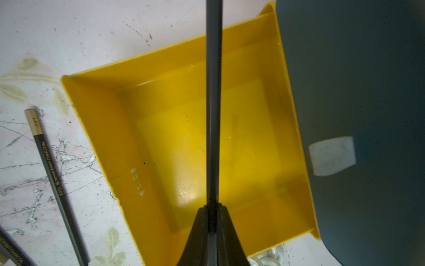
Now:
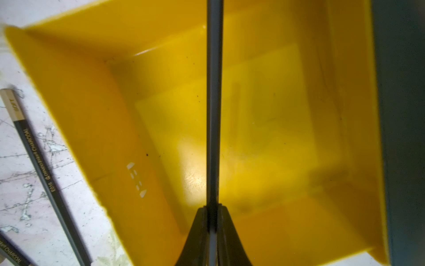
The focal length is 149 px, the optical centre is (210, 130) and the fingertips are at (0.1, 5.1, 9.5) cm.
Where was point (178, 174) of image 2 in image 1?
[170, 179]
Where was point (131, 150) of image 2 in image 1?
[133, 158]
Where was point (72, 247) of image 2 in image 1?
[73, 247]
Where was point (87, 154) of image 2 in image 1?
[106, 160]
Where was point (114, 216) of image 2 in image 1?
[124, 207]
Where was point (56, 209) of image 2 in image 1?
[62, 211]
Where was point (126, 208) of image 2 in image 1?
[131, 202]
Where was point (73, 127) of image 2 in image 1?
[98, 141]
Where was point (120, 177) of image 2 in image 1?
[127, 179]
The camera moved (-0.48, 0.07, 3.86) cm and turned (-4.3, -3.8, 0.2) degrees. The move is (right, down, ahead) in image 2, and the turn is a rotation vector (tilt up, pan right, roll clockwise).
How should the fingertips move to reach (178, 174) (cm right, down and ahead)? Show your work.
Match in image 1: (170, 179)
Lens distortion: small
Without the rotation = (170, 179) rotated by (4.3, 3.8, -0.2) degrees = (181, 166)
Disparity in y = 166 - 174 = -8 px, too small to triangulate
Depth: about 14.8 cm
Right of the camera: about -3.1 cm
Down from the camera: about 4.1 cm
Offset = (right, down, depth) - fingertips = (-3.1, 4.1, 14.8) - (0.1, 5.1, 9.5) = (-3.2, -1.0, 5.3) cm
Would the fingertips close on that exact spot? no
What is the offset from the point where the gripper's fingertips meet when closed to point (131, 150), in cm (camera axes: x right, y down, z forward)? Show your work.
Match in image 1: (133, 158)
Lens distortion: small
Without the rotation = (133, 158) rotated by (4.3, 3.8, -0.2) degrees = (146, 146)
Disparity in x = 146 - 131 = 15 px
Pixels from centre = 146 - 210 = -64 px
Depth = (focal length * move right - pixels from centre * move ahead) / disparity = (149 * (-0.48) - (-64) * 3.86) / 15 = (-71.52 - (-247.04)) / 15 = 175.52 / 15 = 11.7 cm
Right of the camera = (x - centre x) * depth / focal length = (131 - 210) * 11.7 / 149 = -6.2 cm
Down from the camera = (y - centre y) * depth / focal length = (150 - 130) * 11.7 / 149 = 1.6 cm
Offset = (right, down, depth) - fingertips = (-6.2, 1.6, 11.7) - (0.1, 5.1, 9.5) = (-6.3, -3.5, 2.2) cm
Would the fingertips close on that exact spot? no
